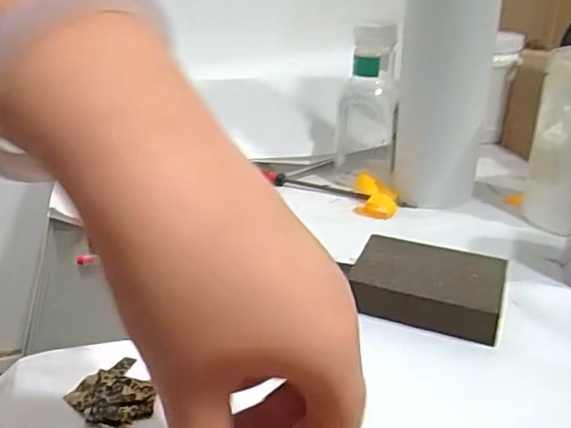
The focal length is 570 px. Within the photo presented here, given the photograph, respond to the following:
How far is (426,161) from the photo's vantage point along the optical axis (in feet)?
1.91

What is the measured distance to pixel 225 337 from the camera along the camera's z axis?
0.18m

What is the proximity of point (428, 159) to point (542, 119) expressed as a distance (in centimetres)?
11.5

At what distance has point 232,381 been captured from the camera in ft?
0.61

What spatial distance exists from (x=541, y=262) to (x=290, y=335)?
34.0 centimetres

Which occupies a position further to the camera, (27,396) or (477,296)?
(477,296)

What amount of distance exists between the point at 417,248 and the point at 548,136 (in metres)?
0.16

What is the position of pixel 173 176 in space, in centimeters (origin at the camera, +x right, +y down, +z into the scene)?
(-3.4, -1.1, 16.9)

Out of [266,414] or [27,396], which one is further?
[27,396]

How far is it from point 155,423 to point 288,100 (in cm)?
45.9

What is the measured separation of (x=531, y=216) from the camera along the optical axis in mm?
529

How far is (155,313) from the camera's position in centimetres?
17.0

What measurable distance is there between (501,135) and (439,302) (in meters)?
0.41

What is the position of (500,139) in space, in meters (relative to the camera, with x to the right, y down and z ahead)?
(0.263, -0.091, 0.718)

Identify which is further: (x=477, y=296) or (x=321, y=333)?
(x=477, y=296)

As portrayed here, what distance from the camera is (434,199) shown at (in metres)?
0.58

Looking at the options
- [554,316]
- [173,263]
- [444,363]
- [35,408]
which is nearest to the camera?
[173,263]

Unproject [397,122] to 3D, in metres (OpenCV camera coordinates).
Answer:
(0.111, -0.091, 0.573)

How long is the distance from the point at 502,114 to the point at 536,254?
11.45 inches

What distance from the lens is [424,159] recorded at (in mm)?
581

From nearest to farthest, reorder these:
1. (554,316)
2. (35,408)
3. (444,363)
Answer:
(35,408)
(444,363)
(554,316)

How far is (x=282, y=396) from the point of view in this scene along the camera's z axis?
9.71 inches

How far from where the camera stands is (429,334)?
376 mm
